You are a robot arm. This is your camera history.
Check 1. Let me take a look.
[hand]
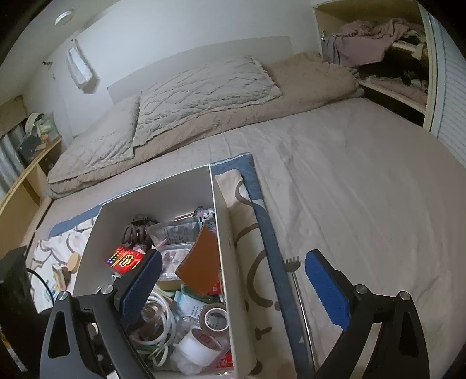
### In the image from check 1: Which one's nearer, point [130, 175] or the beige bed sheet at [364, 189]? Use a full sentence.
Of point [130, 175] and the beige bed sheet at [364, 189], nearest the camera position is the beige bed sheet at [364, 189].

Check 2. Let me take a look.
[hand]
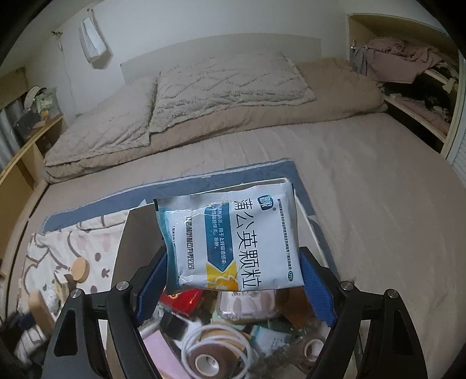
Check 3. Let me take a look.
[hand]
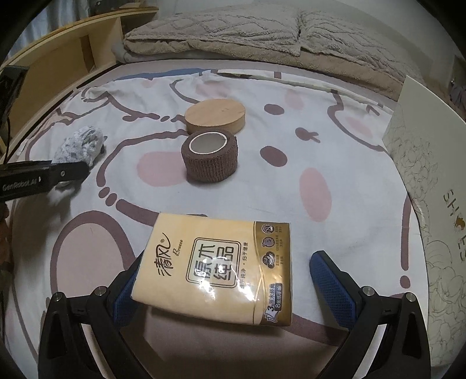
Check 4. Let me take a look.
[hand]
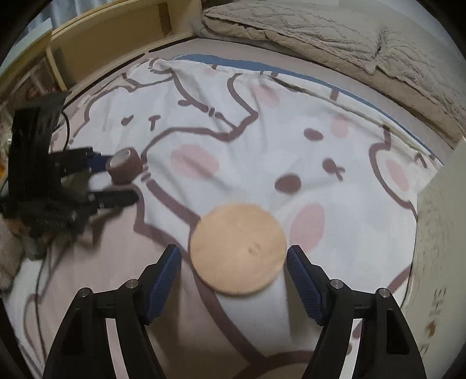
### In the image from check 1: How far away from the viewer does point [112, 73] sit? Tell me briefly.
The depth of point [112, 73] is 74.4 cm.

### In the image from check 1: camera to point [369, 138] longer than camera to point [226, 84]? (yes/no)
No

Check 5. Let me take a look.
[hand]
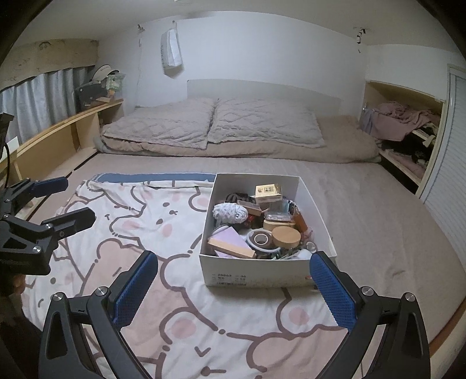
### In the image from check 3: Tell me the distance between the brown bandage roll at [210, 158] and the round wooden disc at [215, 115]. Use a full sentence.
The Euclidean distance from the brown bandage roll at [210, 158] to the round wooden disc at [215, 115] measures 7.8 cm.

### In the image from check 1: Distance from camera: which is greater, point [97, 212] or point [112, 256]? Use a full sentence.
Given point [97, 212] and point [112, 256], the farther one from the lens is point [97, 212].

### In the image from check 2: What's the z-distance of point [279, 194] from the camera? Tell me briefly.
The scene depth at point [279, 194] is 11.1 cm.

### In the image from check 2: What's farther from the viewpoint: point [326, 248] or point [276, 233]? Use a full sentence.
When point [326, 248] and point [276, 233] are compared by camera distance, the farther is point [326, 248].

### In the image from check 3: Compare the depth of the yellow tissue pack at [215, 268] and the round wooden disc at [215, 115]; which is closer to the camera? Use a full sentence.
Of the yellow tissue pack at [215, 268] and the round wooden disc at [215, 115], the lower depth value goes to the yellow tissue pack.

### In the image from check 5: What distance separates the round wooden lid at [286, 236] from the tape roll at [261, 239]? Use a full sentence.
In the real scene, the round wooden lid at [286, 236] and the tape roll at [261, 239] are separated by 5.4 cm, point to point.

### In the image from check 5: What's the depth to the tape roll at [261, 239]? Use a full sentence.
The distance from the camera to the tape roll at [261, 239] is 37.8 cm.

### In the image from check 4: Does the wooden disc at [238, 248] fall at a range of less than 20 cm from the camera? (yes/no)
Yes

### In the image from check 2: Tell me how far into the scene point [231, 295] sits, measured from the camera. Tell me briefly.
Point [231, 295] has a depth from the camera of 19.7 cm.

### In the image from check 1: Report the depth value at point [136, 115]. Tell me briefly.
The camera is separated from point [136, 115] by 76.4 cm.

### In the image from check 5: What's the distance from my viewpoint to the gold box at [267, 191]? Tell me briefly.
The depth of the gold box at [267, 191] is 48.5 cm.

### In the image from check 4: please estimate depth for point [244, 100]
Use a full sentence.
From the look of it, point [244, 100] is 24.6 cm from the camera.

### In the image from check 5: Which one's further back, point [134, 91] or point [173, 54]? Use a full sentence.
Between point [134, 91] and point [173, 54], the more distant from the lens is point [134, 91].

